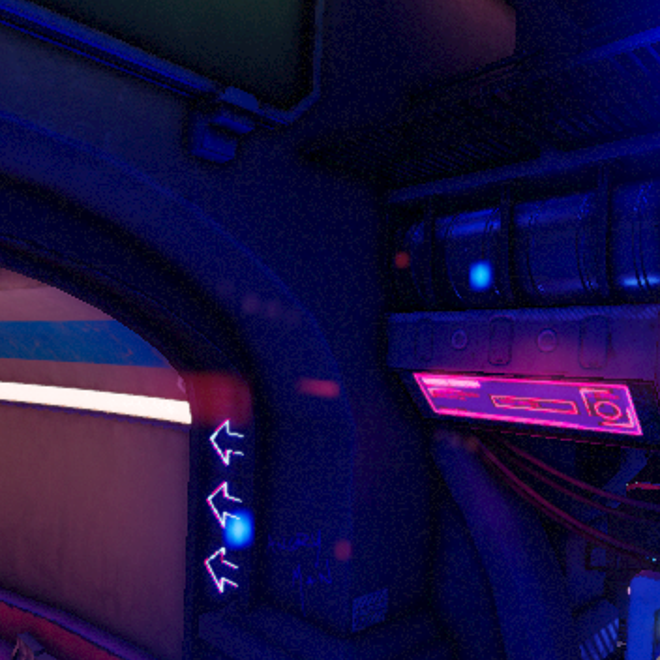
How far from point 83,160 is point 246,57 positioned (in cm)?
248

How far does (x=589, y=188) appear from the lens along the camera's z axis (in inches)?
374

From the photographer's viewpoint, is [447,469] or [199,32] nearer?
[199,32]

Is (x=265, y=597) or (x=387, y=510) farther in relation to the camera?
(x=265, y=597)

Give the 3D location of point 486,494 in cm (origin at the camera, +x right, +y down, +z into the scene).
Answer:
(300, 315, 1097)

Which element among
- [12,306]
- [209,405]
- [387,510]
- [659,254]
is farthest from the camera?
[12,306]

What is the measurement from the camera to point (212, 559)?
1341cm

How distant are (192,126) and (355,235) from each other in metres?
3.30

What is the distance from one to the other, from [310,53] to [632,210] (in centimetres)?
502

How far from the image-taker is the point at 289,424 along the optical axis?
11.8m

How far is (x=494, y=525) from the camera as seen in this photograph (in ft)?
35.0

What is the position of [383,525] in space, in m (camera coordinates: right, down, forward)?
(1.03, 3.72, 10.96)

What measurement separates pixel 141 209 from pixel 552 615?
9663 mm

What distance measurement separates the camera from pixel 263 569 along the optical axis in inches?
478

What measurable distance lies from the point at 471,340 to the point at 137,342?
9.12m

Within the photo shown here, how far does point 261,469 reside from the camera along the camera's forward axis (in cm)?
1226

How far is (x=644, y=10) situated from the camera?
26.1 ft

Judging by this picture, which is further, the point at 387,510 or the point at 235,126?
the point at 387,510

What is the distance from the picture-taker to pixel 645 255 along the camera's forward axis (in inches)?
309

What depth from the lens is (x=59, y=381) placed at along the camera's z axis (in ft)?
62.4

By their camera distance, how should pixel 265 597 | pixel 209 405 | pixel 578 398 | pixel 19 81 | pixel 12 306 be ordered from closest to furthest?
pixel 19 81, pixel 578 398, pixel 265 597, pixel 209 405, pixel 12 306

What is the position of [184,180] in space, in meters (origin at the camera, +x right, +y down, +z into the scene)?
(-1.90, -1.94, 8.40)

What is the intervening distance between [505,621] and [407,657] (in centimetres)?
195
